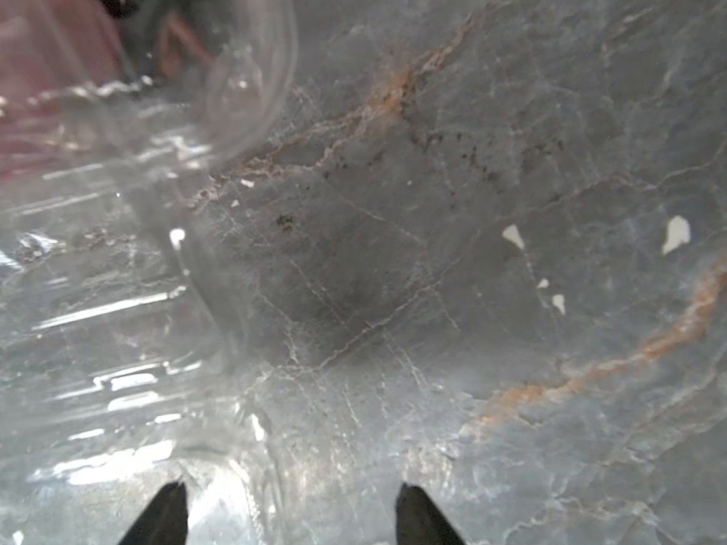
* **the spot at pixel 383,453 depth estimate (m):** 0.147
* **lens-to-spot at pixel 364,283 distance (m):** 0.140
* **the spot at pixel 689,465 vs the spot at pixel 216,6 farther:** spot at pixel 689,465
* **camera range to the spot at pixel 624,68 (m):** 0.139
* **depth reading for the spot at pixel 314,29 (m):** 0.129
